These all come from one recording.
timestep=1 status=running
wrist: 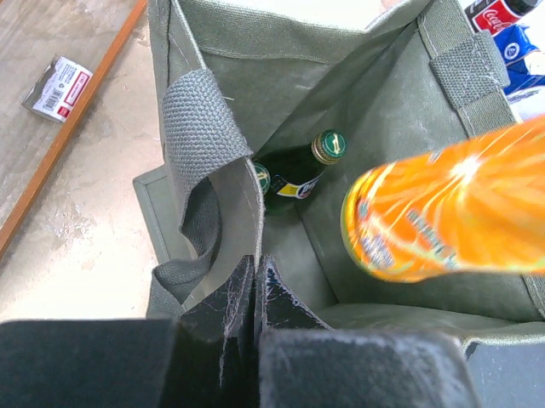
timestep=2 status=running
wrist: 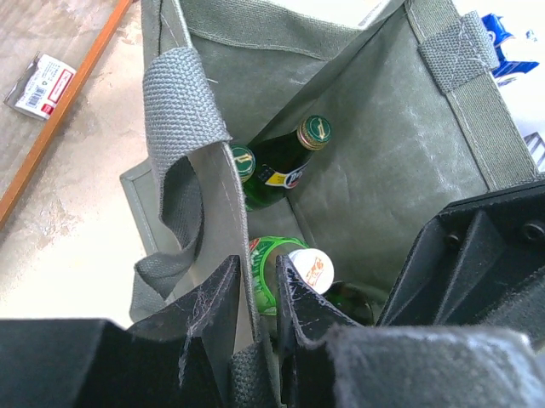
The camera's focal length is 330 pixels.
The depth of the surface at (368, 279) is 13in.
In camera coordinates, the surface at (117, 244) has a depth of 14in.
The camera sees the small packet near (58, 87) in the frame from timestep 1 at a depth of 14in.
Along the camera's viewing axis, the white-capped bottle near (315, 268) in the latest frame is 8in out.
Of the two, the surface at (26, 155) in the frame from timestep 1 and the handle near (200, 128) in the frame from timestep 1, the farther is the surface at (26, 155) in the frame from timestep 1.
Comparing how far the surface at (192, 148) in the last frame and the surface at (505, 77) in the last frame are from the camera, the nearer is the surface at (192, 148) in the last frame.
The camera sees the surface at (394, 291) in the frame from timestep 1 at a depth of 13in.
